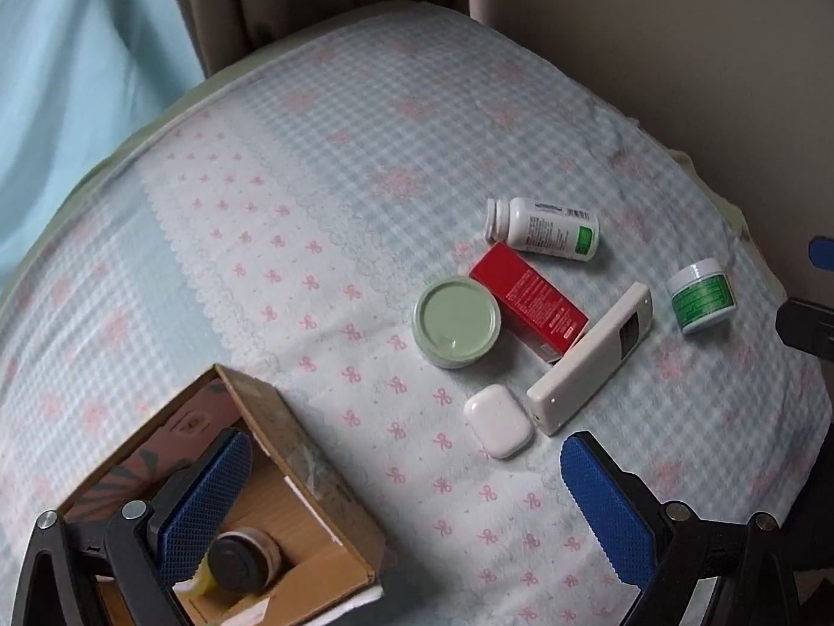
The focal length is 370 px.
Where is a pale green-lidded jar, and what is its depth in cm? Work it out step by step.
Position in the image: (455, 325)
Endpoints: (423, 353), (487, 289)
Size in pixels = √((487 − 423)² + (353 − 289)²) = 91 px
Real size ≈ 7.3 cm
Depth = focal length × real size / size in pixels = 370 × 7.3 / 91 = 29.7 cm
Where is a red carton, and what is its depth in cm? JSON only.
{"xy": [538, 314], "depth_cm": 28.9}
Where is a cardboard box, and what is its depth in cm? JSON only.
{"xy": [310, 491], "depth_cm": 20.4}
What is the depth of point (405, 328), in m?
0.33
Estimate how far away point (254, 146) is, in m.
0.39
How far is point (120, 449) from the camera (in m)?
0.21
